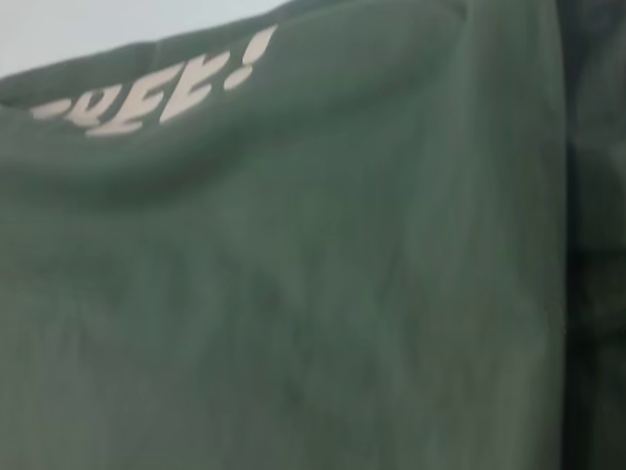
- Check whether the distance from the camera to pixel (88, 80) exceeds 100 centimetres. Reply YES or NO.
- NO
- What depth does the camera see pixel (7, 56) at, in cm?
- 51.9 centimetres
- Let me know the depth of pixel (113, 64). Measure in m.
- 0.436 metres
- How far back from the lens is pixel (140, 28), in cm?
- 45.8 centimetres
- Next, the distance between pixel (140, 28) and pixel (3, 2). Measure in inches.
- 6.4 inches
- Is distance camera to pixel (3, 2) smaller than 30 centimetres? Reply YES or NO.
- NO
